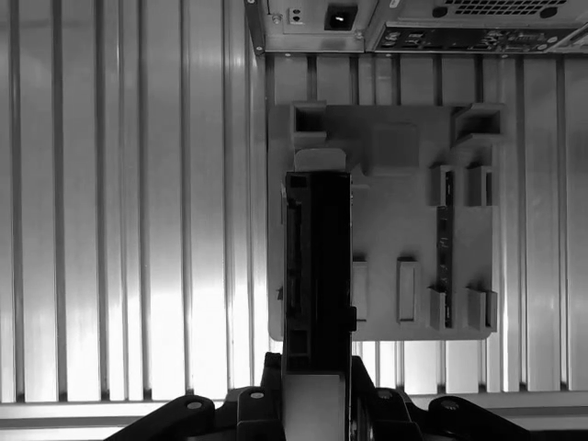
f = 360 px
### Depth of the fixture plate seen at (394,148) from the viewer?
approximately 195 millimetres

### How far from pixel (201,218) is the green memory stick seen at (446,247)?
approximately 223 millimetres

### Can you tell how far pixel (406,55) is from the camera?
approximately 341 millimetres

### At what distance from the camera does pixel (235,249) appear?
approximately 341 millimetres

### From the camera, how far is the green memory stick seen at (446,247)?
approximately 318 millimetres

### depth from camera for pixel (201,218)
approximately 340 millimetres

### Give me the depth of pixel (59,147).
approximately 338 millimetres

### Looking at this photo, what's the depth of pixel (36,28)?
approximately 337 millimetres

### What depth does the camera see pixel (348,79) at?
approximately 341 millimetres

